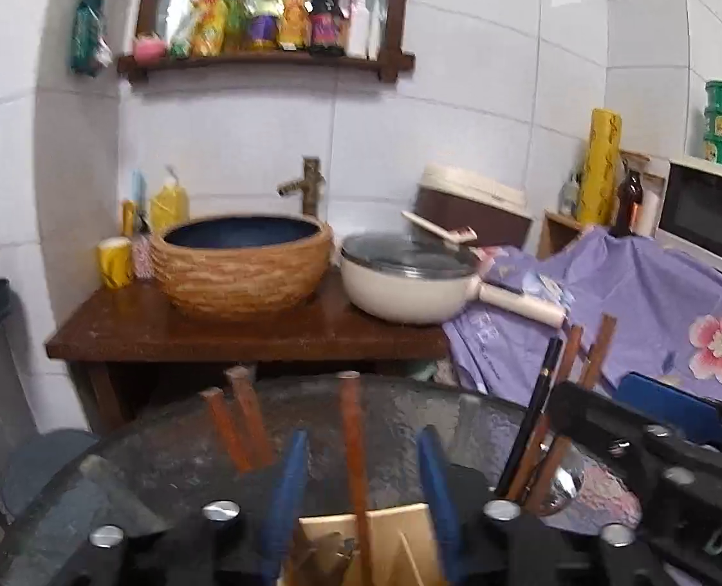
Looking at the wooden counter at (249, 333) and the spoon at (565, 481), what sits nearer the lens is the spoon.
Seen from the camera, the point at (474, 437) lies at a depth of 46.8 cm.
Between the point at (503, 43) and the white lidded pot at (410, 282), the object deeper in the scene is the point at (503, 43).
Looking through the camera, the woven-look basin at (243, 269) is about 64.0 cm away.
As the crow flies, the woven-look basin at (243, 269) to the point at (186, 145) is 52.8 cm.
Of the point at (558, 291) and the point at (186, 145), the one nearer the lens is the point at (558, 291).
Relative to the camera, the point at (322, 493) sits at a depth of 37.0 cm.
